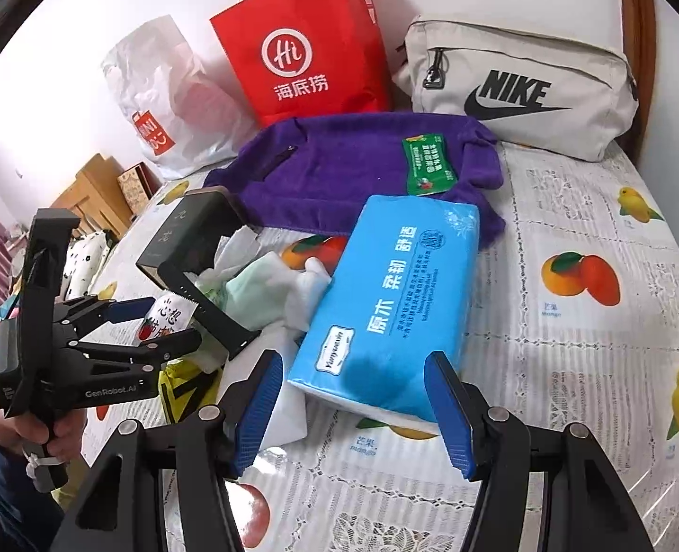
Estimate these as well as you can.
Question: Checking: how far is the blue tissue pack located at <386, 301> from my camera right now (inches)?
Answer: 6.3 in from the camera.

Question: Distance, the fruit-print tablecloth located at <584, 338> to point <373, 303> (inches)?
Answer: About 6.6 in.

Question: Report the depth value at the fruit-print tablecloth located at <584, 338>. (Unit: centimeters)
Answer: Its depth is about 15.8 cm.

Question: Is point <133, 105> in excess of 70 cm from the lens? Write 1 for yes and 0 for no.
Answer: 0

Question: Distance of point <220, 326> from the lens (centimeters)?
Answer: Its depth is about 21.0 cm.

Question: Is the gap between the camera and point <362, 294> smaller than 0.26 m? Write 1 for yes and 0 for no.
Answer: 1

